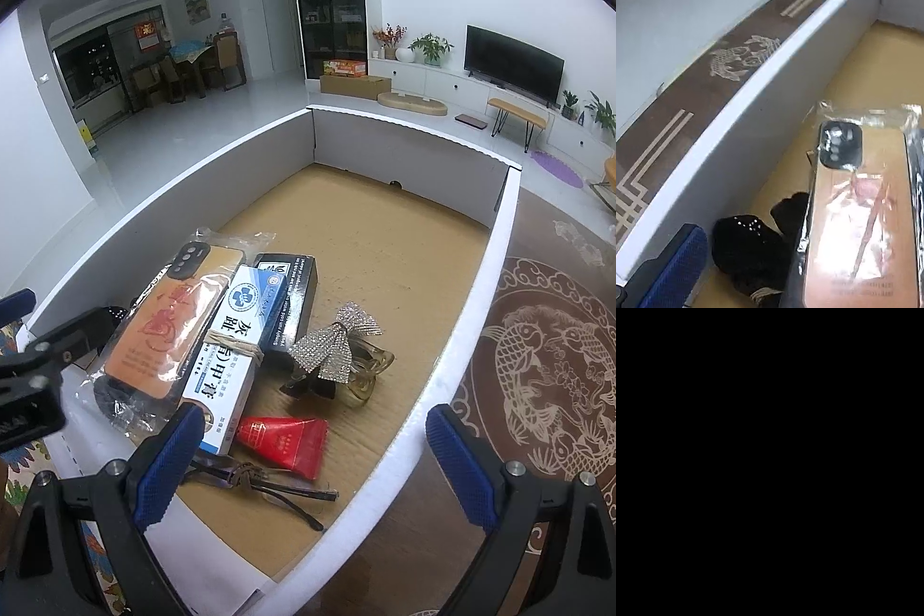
Any idea how far the box at column 737, row 98 is from point column 653, row 79?
A) 1.0 m B) 1.4 m
B)
Would you say point column 620, row 67 lies more than 2 m from where the camera is?
A) No B) Yes
A)
Could you estimate how far the box at column 737, row 98 is from the camera?
A) 0.2 m B) 1.4 m C) 0.8 m D) 0.4 m
A)
Depth estimate for point column 656, row 14, please.
A) 0.9 m B) 1.9 m C) 0.2 m D) 0.4 m
B)
